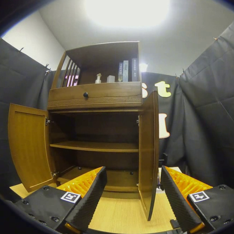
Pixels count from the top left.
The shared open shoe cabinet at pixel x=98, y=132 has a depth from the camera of 869 millimetres.
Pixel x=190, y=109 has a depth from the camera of 1045 millimetres.
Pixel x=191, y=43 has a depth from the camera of 956 millimetres.
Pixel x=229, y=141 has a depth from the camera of 445 millimetres.
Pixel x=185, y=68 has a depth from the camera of 1265 millimetres.
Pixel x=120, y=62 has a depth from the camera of 770 millimetres.
